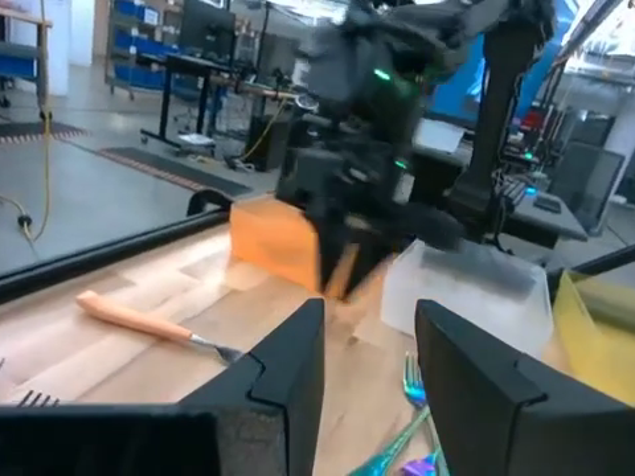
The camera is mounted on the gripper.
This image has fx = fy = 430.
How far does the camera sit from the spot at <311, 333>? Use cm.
8.4
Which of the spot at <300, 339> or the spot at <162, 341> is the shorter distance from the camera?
spot at <300, 339>
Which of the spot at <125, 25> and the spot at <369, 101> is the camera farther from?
spot at <125, 25>
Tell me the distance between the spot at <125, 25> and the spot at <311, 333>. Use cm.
610.4
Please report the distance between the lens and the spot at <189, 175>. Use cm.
403.1
